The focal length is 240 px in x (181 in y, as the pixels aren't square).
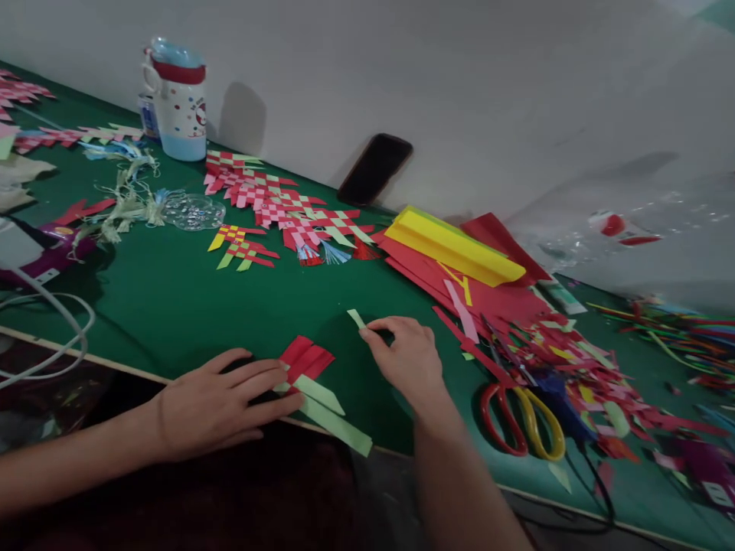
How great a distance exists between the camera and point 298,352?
286 mm

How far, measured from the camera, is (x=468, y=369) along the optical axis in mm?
425

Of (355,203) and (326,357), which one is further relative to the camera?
(355,203)

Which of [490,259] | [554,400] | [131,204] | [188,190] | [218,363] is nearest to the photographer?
[218,363]

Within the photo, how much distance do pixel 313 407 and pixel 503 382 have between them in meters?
0.30

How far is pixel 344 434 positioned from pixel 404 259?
0.37m

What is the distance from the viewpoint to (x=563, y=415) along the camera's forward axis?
0.45 metres

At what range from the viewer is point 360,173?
504 mm

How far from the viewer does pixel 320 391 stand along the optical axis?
274 mm

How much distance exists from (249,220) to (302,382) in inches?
13.37

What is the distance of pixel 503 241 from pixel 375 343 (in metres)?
0.42

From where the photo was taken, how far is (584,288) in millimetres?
829

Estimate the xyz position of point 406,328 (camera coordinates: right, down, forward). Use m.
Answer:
(0.044, 0.088, 0.337)

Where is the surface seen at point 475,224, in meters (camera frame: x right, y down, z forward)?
(0.215, -0.144, 0.604)

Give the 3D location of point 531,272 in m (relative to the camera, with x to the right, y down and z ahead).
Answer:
(0.315, -0.009, 0.615)

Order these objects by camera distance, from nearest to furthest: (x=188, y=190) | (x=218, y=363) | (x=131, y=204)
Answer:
1. (x=218, y=363)
2. (x=131, y=204)
3. (x=188, y=190)

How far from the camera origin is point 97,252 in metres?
0.22

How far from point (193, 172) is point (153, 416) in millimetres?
500

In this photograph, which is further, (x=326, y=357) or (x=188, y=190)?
(x=188, y=190)

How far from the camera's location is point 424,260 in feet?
1.78

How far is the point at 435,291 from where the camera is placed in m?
0.49

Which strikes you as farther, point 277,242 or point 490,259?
point 490,259

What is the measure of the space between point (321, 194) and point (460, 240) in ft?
1.00
